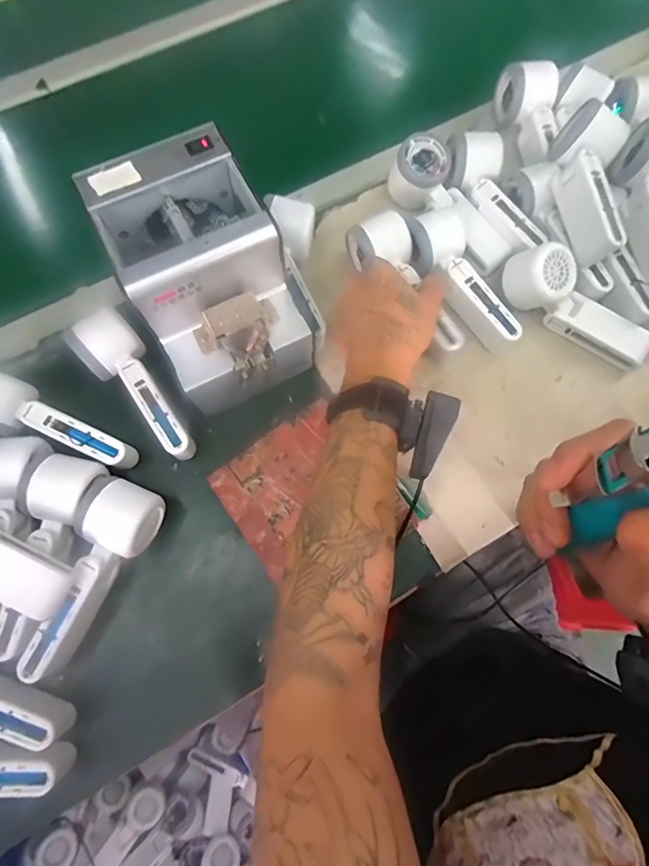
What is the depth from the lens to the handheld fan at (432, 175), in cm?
47.8
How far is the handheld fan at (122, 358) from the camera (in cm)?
41.7
